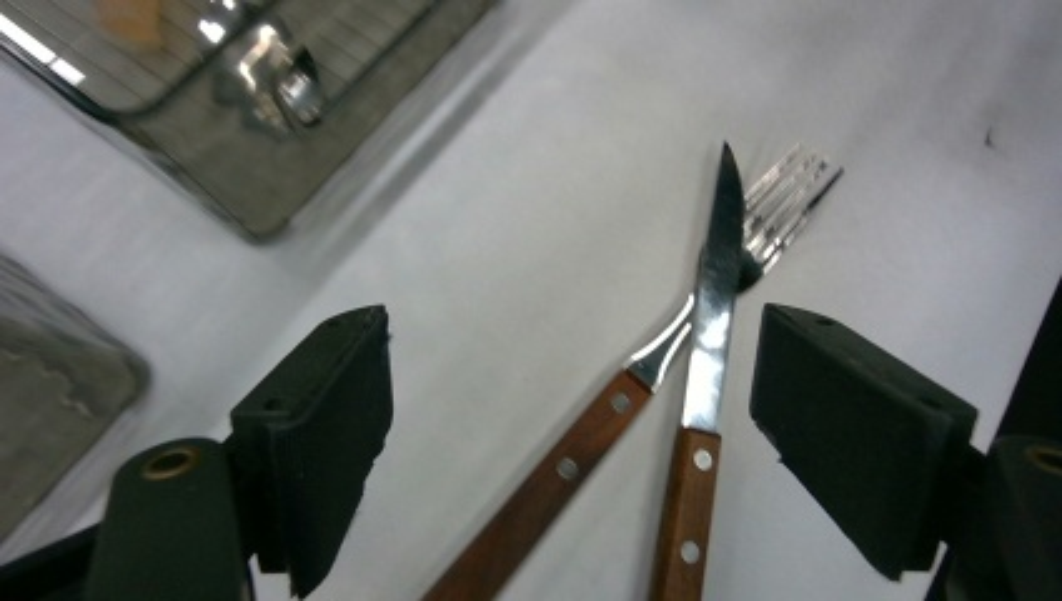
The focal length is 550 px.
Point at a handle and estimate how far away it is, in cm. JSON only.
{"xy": [477, 574], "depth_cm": 15.8}
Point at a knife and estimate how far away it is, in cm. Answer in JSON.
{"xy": [680, 562], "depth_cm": 16.1}
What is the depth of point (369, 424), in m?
0.087
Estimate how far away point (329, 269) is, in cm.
19.1
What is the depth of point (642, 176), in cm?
20.8
